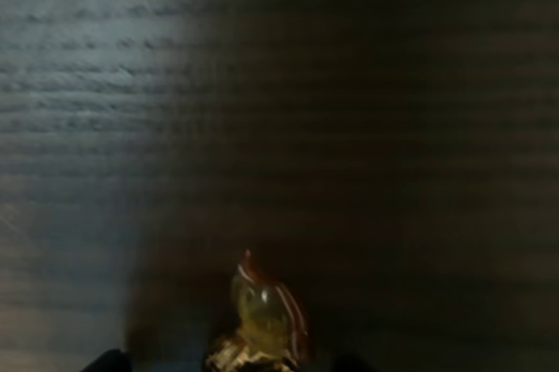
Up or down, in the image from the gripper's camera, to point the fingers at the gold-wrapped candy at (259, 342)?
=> Up.
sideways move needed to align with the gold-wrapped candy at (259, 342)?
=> Right by 0.4 cm.
